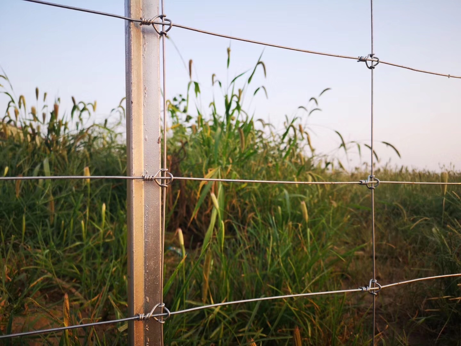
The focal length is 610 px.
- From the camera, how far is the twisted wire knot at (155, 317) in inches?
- Roughly 30.8 inches.
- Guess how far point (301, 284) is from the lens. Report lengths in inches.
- Roughly 44.2 inches.
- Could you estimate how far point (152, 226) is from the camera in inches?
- Roughly 30.8 inches.
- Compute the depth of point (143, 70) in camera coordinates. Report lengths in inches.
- Roughly 30.7 inches.
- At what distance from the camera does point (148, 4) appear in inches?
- Roughly 31.0 inches.
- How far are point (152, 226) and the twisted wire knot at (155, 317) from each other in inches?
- Roughly 4.6 inches.
